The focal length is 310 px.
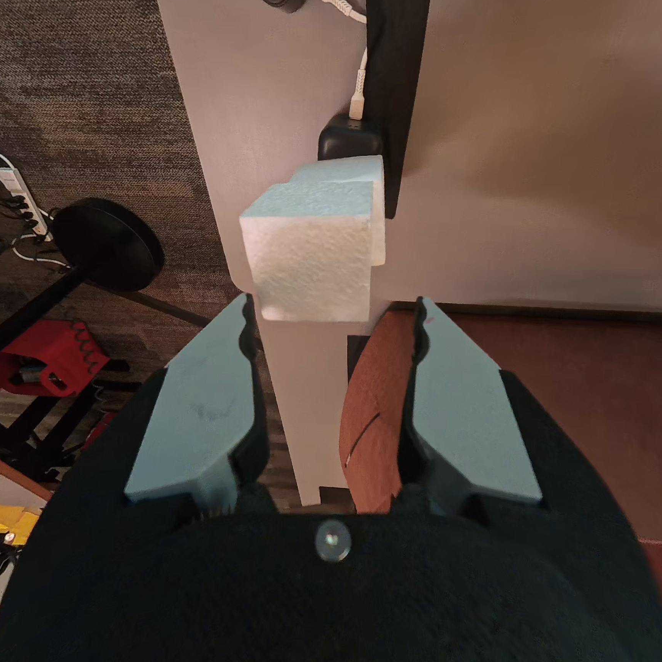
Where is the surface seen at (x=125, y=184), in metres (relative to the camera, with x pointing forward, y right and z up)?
(1.100, -0.731, 0.525)

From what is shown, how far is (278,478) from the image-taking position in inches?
105.99

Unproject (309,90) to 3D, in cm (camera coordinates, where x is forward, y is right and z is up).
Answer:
(24.9, -1.7, 19.7)

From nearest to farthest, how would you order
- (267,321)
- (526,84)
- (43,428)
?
(526,84) → (267,321) → (43,428)

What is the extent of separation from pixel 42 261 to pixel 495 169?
1762 millimetres

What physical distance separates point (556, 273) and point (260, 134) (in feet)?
1.113

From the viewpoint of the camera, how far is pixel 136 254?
3.975 ft

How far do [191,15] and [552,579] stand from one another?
352 mm

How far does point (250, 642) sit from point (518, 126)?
1.123 ft

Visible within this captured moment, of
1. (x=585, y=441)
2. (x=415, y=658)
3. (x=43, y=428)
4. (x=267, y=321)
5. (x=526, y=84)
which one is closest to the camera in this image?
(x=415, y=658)

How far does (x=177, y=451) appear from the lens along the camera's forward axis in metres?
0.068

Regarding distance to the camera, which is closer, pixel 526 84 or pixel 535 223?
pixel 526 84

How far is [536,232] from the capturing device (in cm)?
30.9

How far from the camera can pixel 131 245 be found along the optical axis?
1.190 meters

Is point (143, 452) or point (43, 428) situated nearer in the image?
point (143, 452)

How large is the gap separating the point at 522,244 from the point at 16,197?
63.17 inches

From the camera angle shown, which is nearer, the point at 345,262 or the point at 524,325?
the point at 345,262

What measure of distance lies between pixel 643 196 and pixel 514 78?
170 mm

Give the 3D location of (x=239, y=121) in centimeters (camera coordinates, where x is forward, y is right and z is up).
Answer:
(26.8, -8.0, 18.5)

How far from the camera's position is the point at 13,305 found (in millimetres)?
1565

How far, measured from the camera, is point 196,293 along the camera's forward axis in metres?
1.418

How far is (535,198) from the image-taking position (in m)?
0.288

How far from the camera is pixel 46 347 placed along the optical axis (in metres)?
1.429
